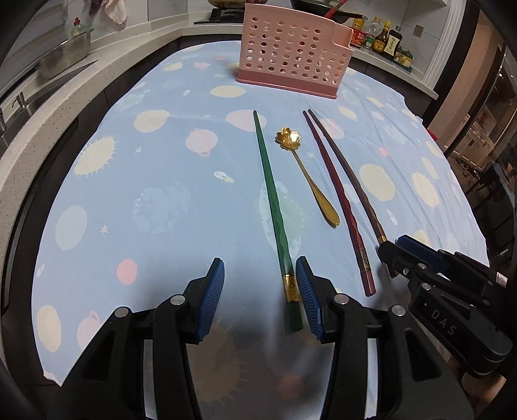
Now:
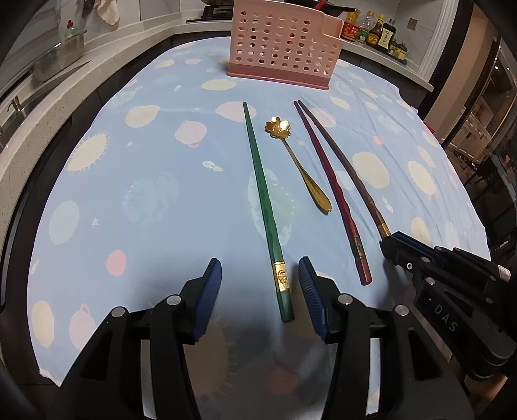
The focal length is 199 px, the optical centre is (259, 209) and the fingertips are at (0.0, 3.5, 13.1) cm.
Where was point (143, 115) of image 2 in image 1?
[152, 120]
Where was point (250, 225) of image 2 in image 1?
[262, 237]
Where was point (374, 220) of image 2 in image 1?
[375, 232]
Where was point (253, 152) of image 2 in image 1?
[264, 163]
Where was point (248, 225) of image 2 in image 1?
[259, 237]
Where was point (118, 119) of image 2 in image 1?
[126, 123]
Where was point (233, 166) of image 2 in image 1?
[244, 177]
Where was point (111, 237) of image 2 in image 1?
[121, 246]
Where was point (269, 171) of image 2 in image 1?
[279, 183]
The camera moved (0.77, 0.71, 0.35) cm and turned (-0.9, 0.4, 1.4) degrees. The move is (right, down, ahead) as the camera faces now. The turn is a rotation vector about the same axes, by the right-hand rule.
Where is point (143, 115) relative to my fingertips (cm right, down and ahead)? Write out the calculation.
In image 1: (152, 120)
Lens distortion: too large to triangulate
Estimated depth ≈ 20.2 cm
Right of the camera ≈ -14.8 cm
Down from the camera ≈ -12.1 cm
From the fingertips = (right, down, depth) − fingertips = (-14.8, -12.1, 20.2) − (0.0, 3.5, 13.1) = (-14.8, -15.6, 7.1) cm
Would closing now pinch that exact spot? no
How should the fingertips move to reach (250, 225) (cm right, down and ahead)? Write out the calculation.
In image 1: (262, 237)
Lens distortion: small
Corrected for the turn = (262, 237) rotated by (0.9, -0.4, -1.4) degrees = (261, 234)
Shift in x = 261 − 250 = 11 px
Pixels from centre = 261 − 259 = 2 px
Depth = (focal length × move right − pixels from centre × move ahead) ÷ shift = (199 × 0.77 − 2 × 0.35) ÷ 11 = (153.23 − 0.7) ÷ 11 = 152.53 ÷ 11 = 13.9 cm
Right of the camera = (x − centre x) × depth ÷ focal length = (250 − 259) × 13.9 ÷ 199 = -0.6 cm
Down from the camera = (y − centre y) × depth ÷ focal length = (225 − 209) × 13.9 ÷ 199 = 1.1 cm
From the fingertips = (right, down, depth) − fingertips = (-0.6, 1.1, 13.9) − (0.0, 3.5, 13.1) = (-0.6, -2.4, 0.8) cm
Would closing now pinch that exact spot? no
